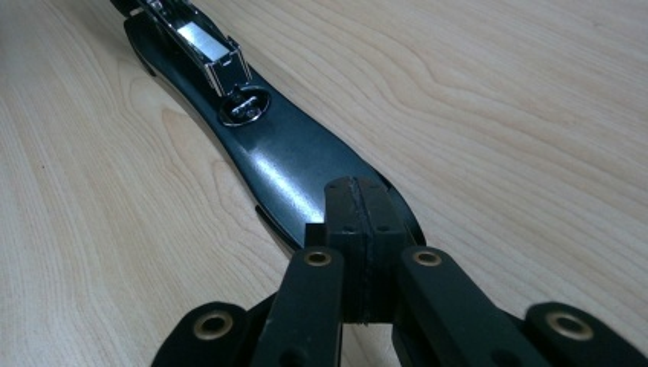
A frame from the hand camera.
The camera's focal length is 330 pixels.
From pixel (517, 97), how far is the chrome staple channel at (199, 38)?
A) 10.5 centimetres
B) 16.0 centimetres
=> B) 16.0 centimetres
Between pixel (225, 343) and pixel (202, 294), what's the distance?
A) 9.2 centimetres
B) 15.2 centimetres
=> A) 9.2 centimetres
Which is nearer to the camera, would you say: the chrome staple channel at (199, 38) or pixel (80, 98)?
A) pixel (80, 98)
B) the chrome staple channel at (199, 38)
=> B) the chrome staple channel at (199, 38)
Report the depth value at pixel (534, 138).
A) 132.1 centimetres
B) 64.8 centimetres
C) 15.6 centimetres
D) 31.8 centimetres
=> C) 15.6 centimetres
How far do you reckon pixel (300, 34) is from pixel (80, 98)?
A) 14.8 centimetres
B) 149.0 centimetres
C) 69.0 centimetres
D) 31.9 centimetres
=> A) 14.8 centimetres
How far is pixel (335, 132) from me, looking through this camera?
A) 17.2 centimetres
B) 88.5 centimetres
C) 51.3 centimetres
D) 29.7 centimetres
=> A) 17.2 centimetres
